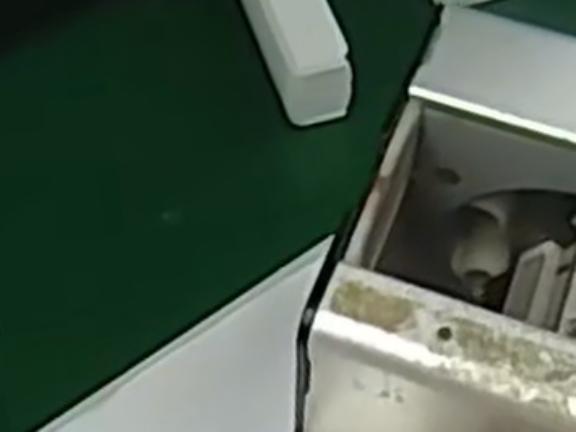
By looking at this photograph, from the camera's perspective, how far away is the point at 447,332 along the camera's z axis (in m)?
0.327

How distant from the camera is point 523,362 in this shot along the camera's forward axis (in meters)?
0.322

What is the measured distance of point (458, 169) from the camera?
39.5cm

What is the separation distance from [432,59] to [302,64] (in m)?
0.166

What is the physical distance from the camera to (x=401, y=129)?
0.369 metres

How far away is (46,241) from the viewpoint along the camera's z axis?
0.523m

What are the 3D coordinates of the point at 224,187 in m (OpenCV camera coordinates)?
(-0.027, -0.012, 0.547)

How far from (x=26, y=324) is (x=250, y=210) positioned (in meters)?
0.103

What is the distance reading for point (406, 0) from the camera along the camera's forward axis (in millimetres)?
617

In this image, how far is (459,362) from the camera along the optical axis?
0.323m

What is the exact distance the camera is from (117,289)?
0.524 metres

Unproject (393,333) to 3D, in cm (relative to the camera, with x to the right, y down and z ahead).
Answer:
(2.6, 2.9, 32.6)

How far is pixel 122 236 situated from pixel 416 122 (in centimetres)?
19.4

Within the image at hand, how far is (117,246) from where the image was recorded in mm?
530

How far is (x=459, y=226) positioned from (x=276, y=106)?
0.146 metres

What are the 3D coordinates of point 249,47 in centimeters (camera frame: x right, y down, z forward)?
(-1.8, -7.7, 58.9)
